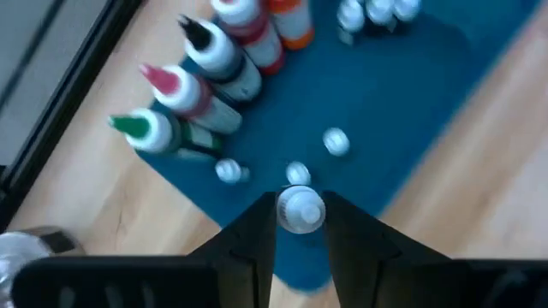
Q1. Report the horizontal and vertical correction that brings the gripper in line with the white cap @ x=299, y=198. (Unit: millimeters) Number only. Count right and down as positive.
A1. (-2, -8)

